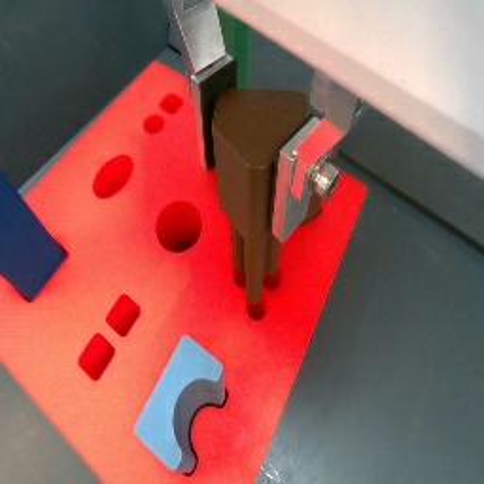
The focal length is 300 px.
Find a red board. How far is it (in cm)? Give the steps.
Pixel: (112, 241)
Edges: (64, 246), (307, 342)
Span in the image = sqrt((307 - 64)^2 + (342 - 246)^2) = 261 px
Physical span: about 18.1 cm
Depth = focal length * physical span / span in the image = 300 * 18.1 / 261 = 20.8 cm
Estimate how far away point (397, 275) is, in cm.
26.8
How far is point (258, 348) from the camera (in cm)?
19.0
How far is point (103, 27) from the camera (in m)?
0.315
